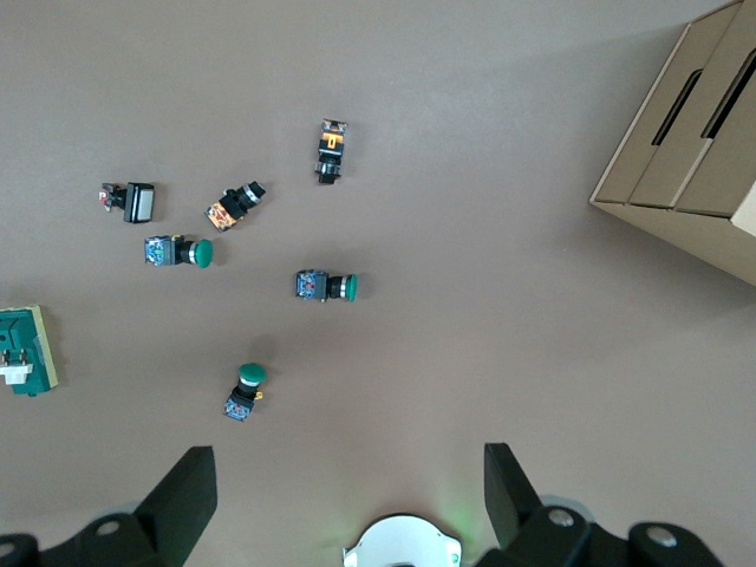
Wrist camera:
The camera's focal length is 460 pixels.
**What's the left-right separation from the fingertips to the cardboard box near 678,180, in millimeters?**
right: 307 mm

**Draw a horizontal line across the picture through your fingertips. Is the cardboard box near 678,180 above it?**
yes

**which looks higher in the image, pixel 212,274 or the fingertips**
pixel 212,274

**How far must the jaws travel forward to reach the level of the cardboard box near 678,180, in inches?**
about 11.7 in

